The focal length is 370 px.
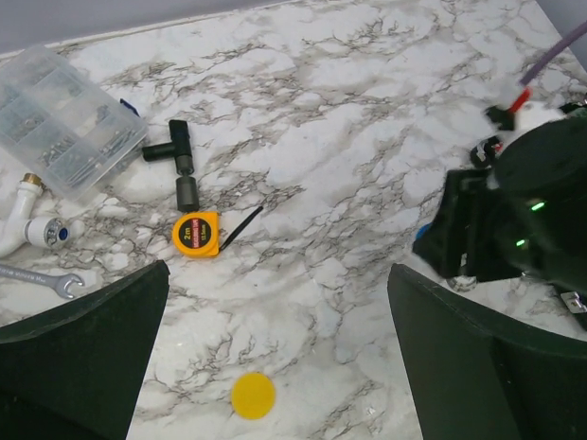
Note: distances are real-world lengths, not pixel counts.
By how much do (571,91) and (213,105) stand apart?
597 mm

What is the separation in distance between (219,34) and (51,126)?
284 millimetres

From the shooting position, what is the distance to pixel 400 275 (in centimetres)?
13.3

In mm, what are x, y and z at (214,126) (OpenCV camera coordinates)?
(-113, -134, 532)

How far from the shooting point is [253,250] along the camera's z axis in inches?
18.81

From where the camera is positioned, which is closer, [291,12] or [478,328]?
[478,328]

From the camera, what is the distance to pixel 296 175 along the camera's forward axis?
0.520m

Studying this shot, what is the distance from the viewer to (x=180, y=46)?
57.2 cm

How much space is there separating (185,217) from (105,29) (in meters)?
0.341

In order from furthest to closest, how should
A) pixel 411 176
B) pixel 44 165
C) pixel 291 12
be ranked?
pixel 291 12 → pixel 411 176 → pixel 44 165

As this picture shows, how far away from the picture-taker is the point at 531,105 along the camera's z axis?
291mm

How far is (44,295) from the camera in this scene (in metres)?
0.432

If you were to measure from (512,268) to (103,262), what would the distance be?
44.6 centimetres

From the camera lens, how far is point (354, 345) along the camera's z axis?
452 millimetres

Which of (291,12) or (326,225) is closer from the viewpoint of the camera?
(326,225)

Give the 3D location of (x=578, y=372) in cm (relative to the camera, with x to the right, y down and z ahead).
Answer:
(4.0, 2.1, 5.0)

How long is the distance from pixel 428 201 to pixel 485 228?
8.97 inches

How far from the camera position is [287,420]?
0.417m

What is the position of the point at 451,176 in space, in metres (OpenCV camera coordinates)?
(0.137, -0.038, 0.323)

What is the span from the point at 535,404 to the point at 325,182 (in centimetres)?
46.9

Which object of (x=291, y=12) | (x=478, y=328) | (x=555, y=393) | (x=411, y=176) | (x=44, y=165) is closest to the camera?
(x=555, y=393)

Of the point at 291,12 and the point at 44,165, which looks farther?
the point at 291,12

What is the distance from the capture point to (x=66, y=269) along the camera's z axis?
1.462 feet
